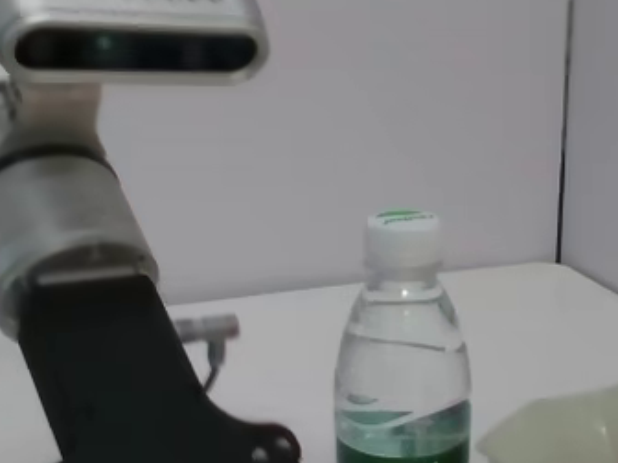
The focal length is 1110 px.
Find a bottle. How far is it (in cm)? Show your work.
Location: (403, 373)
Edge pixels: (335, 414), (469, 414)
Span in pixels = 469 - 335 = 134 px
True span ≈ 5.7 cm
Depth = focal length × true span / span in pixels = 1110 × 5.7 / 134 = 47.2 cm
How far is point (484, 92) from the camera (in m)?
0.92
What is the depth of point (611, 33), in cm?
87.2
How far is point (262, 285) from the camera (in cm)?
91.7
